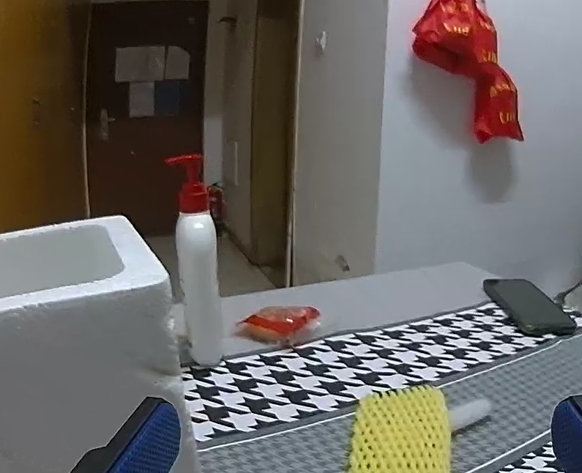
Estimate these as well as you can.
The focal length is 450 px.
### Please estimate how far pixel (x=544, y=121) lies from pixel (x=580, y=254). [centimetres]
76.6 cm

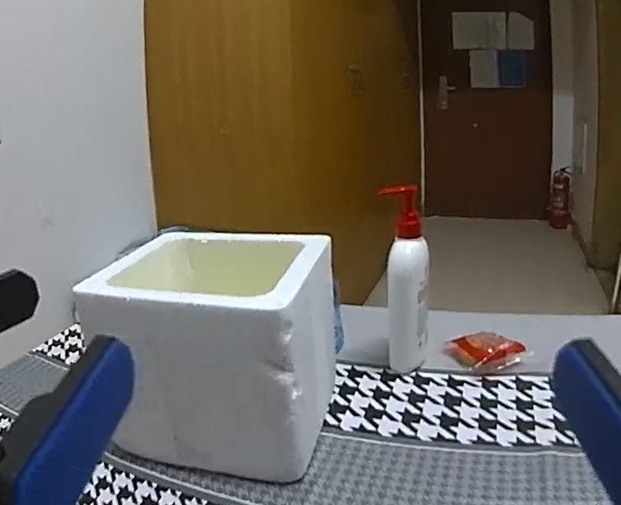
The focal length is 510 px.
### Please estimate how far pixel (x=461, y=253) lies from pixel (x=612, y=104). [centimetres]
132.2 cm

